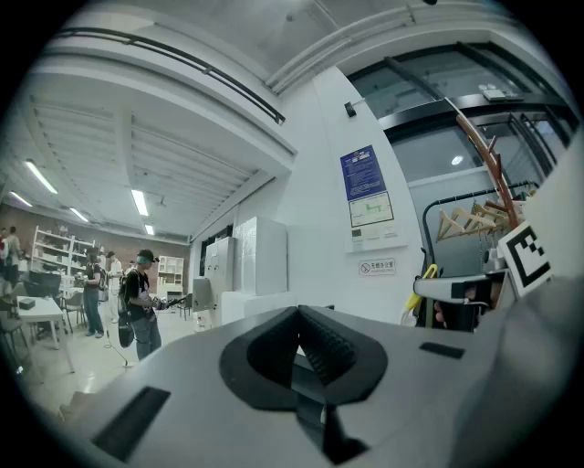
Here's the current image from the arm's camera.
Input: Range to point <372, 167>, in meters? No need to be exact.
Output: From the viewpoint of this photo, point <372, 167> is 0.92 meters away.
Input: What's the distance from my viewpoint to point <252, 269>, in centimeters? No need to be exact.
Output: From where the picture was taken, point <252, 269> is about 110 centimeters away.
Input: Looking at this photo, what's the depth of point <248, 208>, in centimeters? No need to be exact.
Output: The camera sees point <248, 208> at a depth of 215 centimeters.
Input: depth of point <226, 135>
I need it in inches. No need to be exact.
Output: The camera sees point <226, 135> at a depth of 41 inches.
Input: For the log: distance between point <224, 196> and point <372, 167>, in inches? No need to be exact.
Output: The Euclidean distance from point <224, 196> to point <372, 167> measures 103 inches.
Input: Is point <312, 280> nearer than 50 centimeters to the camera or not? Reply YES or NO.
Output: NO
